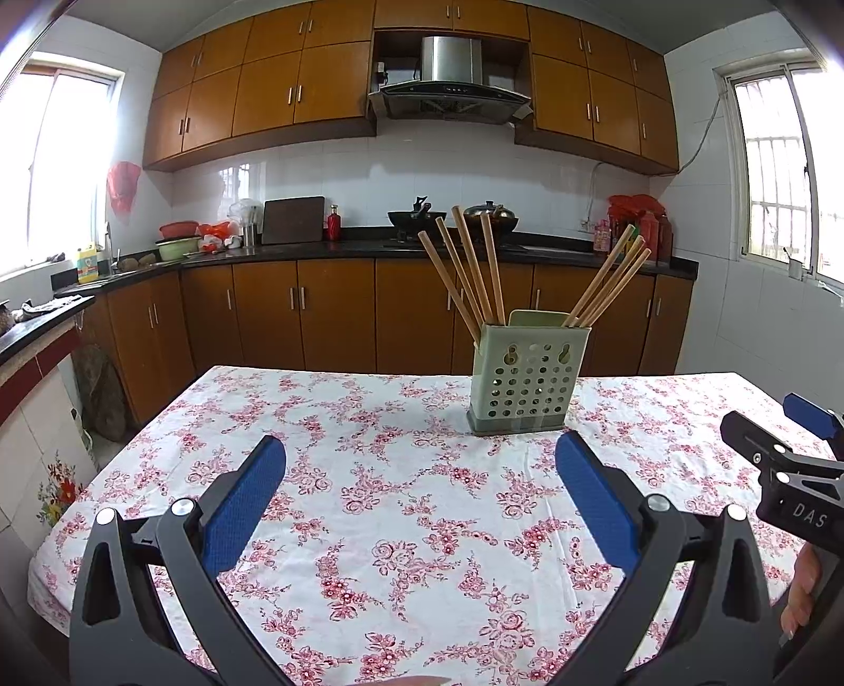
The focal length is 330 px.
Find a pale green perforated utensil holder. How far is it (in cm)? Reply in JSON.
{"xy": [528, 363], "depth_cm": 35.6}
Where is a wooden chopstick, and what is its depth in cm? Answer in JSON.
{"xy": [458, 298], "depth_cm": 33.0}
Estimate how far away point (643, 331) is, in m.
1.599
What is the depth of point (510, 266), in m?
1.485
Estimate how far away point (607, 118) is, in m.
1.364
